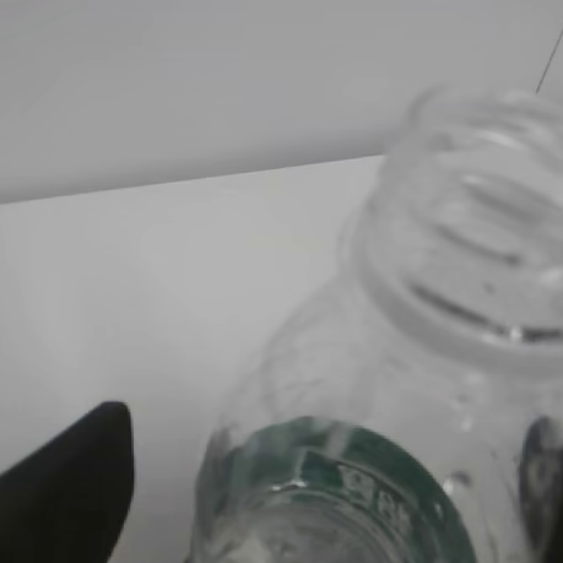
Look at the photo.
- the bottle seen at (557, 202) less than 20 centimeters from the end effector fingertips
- no
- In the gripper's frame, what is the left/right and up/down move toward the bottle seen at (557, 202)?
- 15.4 centimeters right, 3.0 centimeters down
